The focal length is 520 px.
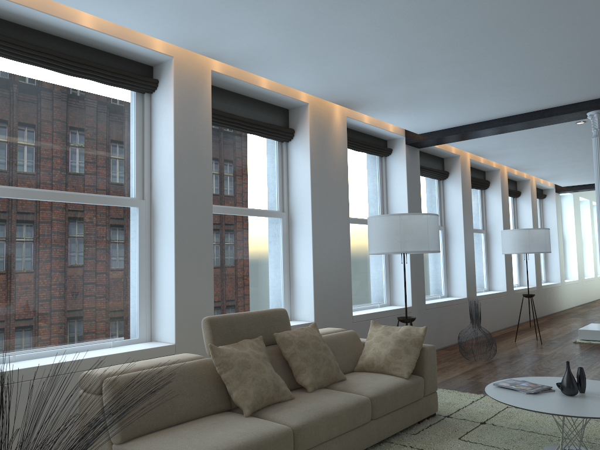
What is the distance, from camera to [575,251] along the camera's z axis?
14.1m

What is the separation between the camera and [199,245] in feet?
14.2

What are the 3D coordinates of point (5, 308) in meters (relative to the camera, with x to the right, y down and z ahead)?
(-1.97, 0.56, 3.48)

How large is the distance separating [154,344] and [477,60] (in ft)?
11.8

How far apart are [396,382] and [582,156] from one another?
6.86 meters

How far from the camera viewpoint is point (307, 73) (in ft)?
15.4

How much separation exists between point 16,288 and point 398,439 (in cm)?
286

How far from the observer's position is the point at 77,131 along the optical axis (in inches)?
157

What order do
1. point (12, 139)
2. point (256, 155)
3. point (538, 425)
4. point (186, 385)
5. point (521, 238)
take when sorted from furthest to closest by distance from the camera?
point (521, 238) → point (256, 155) → point (538, 425) → point (12, 139) → point (186, 385)

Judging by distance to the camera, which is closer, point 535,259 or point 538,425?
point 538,425

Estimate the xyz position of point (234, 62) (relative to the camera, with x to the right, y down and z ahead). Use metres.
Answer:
(-0.55, -1.38, 4.40)

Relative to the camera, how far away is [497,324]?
30.5 feet

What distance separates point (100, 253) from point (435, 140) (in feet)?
15.4

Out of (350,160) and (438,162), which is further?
(438,162)

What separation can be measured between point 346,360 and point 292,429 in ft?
4.44

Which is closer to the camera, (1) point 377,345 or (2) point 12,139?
(2) point 12,139

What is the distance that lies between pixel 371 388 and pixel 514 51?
296 centimetres

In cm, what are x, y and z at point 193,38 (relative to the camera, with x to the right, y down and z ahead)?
(-80, -141, 392)

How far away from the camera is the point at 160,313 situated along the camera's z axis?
4.23 m

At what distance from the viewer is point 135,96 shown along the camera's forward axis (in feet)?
14.4

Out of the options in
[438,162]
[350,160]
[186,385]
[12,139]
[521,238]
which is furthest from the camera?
[438,162]

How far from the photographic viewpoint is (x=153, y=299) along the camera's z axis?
14.1ft

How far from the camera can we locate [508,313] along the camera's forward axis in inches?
386
